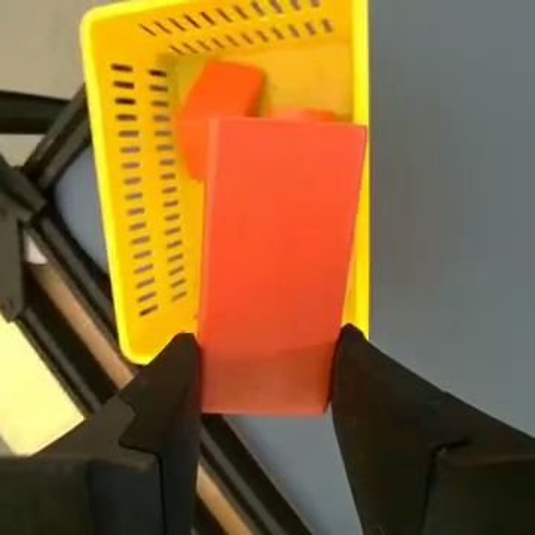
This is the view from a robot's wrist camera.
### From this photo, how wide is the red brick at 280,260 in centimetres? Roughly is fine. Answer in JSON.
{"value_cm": 3}

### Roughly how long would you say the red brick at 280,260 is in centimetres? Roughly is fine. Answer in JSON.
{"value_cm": 6}

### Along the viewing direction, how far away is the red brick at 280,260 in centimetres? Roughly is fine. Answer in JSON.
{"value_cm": 10}

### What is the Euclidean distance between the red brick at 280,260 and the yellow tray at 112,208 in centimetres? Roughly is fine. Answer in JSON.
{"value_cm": 14}

